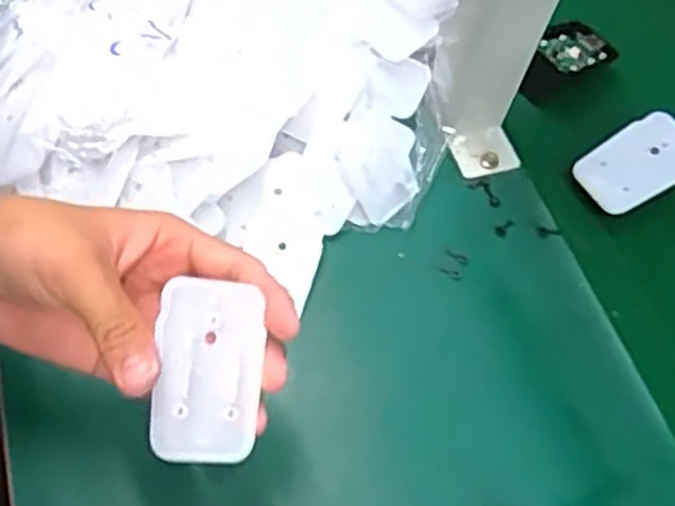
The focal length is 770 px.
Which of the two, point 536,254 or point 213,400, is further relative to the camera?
point 536,254

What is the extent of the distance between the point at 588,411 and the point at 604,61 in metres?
0.26

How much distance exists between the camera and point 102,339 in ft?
0.95

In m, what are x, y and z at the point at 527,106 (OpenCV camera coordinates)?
(0.132, -0.103, 0.555)

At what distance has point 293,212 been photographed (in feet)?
1.56

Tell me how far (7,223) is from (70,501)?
18.8 cm

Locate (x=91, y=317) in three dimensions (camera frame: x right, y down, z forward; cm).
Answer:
(-9.5, 2.5, 29.0)

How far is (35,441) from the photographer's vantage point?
1.394ft

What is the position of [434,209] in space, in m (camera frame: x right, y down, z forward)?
(0.060, -0.028, 0.497)

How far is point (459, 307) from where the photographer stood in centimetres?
46.5

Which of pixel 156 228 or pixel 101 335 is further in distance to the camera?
pixel 156 228

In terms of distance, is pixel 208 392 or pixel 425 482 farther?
pixel 425 482

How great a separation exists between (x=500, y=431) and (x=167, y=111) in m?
0.27

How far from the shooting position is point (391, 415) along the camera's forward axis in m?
0.44

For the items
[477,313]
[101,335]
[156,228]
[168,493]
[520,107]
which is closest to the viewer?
[101,335]

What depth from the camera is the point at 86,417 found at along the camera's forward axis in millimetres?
428

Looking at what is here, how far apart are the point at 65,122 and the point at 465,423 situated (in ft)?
0.95

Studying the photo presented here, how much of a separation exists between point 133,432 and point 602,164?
1.082 ft

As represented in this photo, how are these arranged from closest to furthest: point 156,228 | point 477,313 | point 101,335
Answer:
point 101,335 → point 156,228 → point 477,313

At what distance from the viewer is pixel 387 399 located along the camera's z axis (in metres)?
0.44

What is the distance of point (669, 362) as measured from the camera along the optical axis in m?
0.50

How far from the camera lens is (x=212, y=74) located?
1.576ft

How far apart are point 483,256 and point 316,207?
0.10 metres
